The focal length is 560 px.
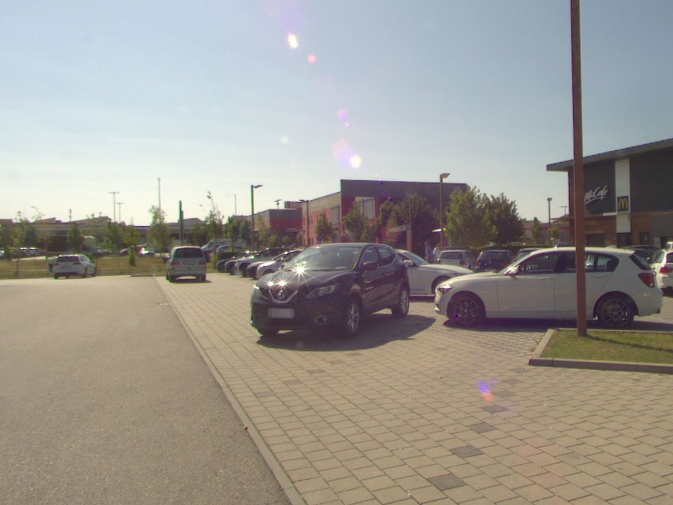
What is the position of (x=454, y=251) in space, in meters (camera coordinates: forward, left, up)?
(28.00, -6.03, 0.07)

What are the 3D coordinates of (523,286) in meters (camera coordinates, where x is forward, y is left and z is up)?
(9.99, -3.44, -0.61)

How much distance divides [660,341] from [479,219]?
2596 cm

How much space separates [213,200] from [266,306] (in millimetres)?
40227

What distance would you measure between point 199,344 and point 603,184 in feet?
160

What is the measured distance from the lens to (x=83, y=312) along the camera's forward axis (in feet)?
46.8

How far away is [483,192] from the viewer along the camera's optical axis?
3434cm

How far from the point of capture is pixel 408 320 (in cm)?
1159

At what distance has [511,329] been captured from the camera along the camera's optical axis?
9.94 m

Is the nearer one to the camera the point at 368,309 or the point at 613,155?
the point at 368,309

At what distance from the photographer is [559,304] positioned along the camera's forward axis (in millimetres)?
9708

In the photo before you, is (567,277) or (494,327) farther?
(494,327)

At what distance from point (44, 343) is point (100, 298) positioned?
363 inches

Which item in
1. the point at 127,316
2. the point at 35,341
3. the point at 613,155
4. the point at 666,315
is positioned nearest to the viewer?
the point at 35,341

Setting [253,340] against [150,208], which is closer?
[253,340]

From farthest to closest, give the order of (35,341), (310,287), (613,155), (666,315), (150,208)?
1. (150,208)
2. (613,155)
3. (666,315)
4. (35,341)
5. (310,287)

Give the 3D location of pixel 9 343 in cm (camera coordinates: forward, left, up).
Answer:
(980, 517, -139)

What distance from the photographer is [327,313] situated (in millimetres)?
9175

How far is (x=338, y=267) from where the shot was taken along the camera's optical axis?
11645 millimetres

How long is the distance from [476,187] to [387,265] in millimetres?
24352

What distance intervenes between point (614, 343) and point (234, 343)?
19.6 feet

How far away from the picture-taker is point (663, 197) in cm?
4317

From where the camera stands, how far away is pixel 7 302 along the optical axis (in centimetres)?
1692
